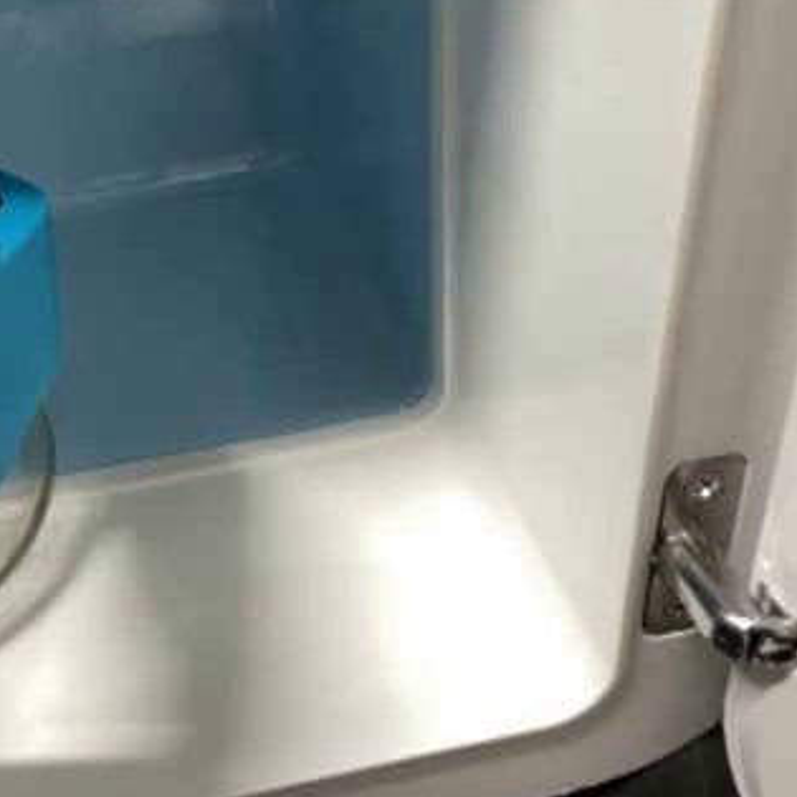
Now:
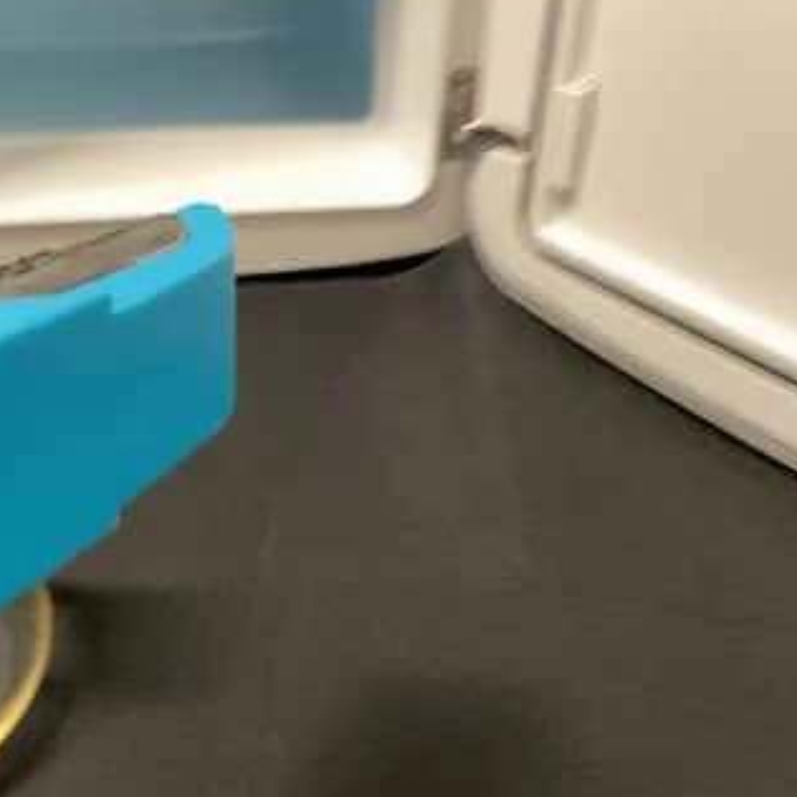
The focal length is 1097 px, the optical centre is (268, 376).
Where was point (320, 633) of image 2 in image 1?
out of view
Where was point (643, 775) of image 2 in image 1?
out of view
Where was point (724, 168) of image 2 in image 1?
out of view
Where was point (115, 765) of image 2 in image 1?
out of view
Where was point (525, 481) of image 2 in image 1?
out of view
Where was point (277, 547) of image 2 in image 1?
out of view
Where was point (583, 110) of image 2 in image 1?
out of view
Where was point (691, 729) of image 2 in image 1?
out of view
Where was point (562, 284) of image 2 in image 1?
out of view
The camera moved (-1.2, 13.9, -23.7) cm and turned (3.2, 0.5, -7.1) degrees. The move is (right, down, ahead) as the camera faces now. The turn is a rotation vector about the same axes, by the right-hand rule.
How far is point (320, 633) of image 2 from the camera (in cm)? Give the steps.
Match in image 1: out of view, so can't triangulate
Depth: about 27.0 cm
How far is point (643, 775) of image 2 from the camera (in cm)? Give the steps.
Match in image 1: out of view, so can't triangulate
Depth: about 23.4 cm
